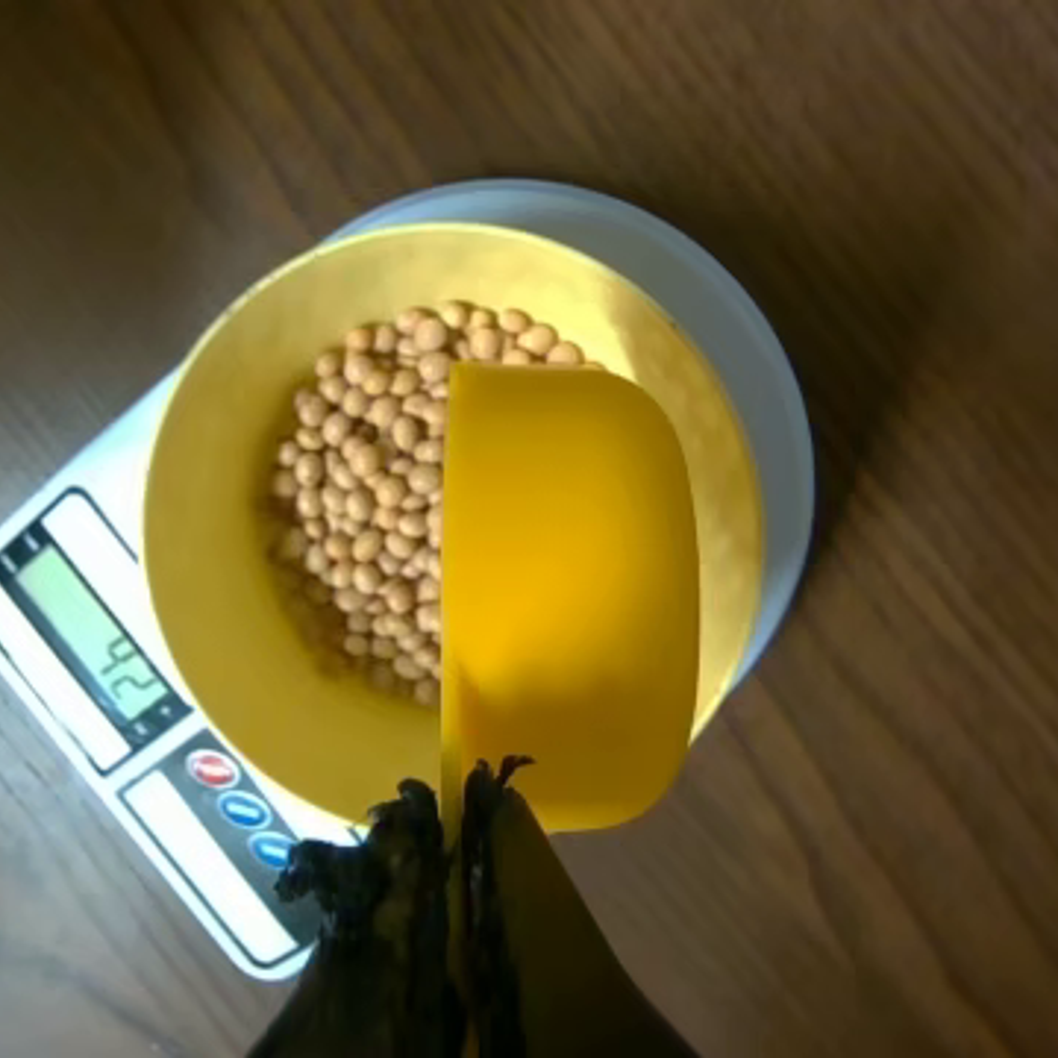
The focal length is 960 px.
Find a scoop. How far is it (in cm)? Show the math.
Location: (571, 548)
Edge pixels: (567, 830), (574, 372)
Size in the image = sqrt((574 - 567)^2 + (830 - 372)^2) = 458 px
Real size ≈ 6.0 cm
Distance = focal length * real size / size in the image = 960 * 6.0 / 458 = 12.6 cm
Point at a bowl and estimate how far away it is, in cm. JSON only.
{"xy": [330, 736], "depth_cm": 20.8}
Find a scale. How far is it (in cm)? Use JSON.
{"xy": [51, 601], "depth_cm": 26.4}
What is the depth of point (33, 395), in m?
0.27
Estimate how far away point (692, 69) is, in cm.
23.6
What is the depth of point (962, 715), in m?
0.25
